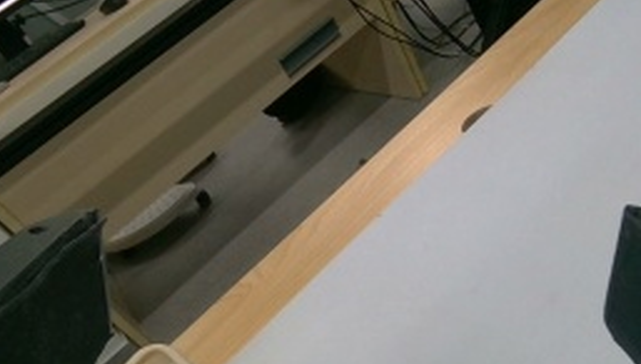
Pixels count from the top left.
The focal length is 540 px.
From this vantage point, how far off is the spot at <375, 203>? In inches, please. 19.1
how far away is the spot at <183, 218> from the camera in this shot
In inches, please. 77.8
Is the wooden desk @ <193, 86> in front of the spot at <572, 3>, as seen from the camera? no
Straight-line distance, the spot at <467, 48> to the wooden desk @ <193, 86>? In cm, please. 93.4
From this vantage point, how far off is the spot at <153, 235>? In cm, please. 198.6
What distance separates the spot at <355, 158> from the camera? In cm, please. 173.8
